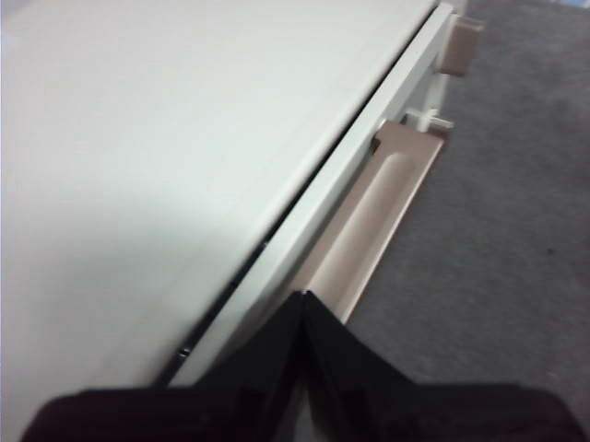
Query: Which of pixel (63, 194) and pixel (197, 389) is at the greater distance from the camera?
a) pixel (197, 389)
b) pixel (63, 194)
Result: b
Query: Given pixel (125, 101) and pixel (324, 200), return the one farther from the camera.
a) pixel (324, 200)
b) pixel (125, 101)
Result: b
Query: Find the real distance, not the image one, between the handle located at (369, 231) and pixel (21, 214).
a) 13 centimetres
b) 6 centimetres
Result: a
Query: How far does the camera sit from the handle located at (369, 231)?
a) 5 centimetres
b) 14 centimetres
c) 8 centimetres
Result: b
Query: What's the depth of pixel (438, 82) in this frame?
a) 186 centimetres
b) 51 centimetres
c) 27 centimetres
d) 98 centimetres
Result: c
